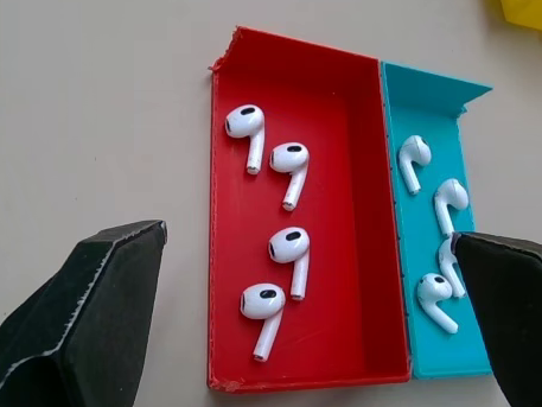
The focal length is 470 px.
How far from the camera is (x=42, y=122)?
0.188 metres

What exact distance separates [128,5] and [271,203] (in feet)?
0.373

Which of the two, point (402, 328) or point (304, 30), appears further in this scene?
point (304, 30)

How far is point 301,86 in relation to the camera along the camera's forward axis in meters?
0.235

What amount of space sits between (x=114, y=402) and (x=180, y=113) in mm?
158

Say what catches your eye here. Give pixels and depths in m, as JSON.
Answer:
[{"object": "shallow red-and-teal plastic tray", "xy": [216, 271], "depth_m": 0.192}]

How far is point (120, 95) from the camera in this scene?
204 mm

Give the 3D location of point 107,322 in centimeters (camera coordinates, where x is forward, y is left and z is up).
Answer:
(7.0, 2.4, -1.8)

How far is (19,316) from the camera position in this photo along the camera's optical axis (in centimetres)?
6.2

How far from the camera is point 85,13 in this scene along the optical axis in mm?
211

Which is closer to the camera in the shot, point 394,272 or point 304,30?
point 394,272

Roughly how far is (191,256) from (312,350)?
2.49 inches

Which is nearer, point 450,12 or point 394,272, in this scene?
point 394,272

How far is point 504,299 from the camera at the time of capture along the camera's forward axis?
0.271 ft

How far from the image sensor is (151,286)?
9.4 centimetres

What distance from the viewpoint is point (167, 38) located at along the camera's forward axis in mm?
222

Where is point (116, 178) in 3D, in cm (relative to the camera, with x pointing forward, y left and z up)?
(19.1, 6.2, 1.0)

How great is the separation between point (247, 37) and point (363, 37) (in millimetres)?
92
